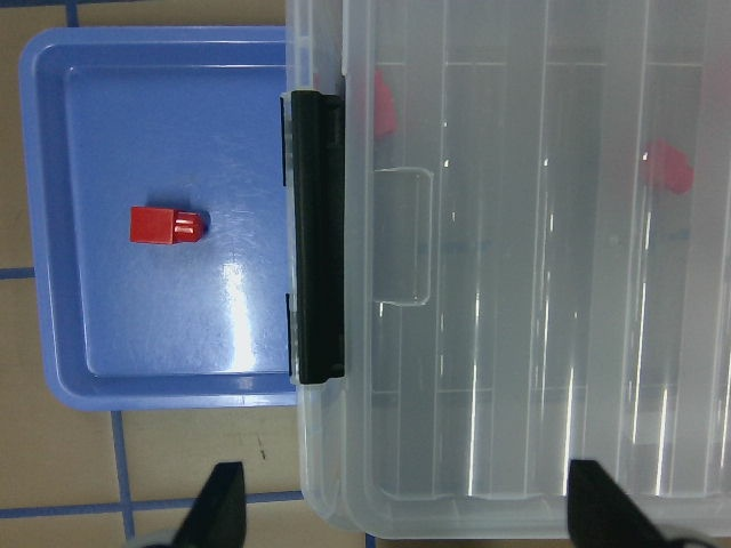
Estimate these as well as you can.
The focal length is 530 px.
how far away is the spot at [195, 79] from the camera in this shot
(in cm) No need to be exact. 47 cm.
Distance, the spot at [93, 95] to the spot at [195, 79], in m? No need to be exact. 0.09 m.
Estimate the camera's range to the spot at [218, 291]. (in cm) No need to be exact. 49 cm.
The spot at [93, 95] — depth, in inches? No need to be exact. 18 in.
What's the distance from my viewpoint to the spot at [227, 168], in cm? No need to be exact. 48 cm.
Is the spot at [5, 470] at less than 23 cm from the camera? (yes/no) No.
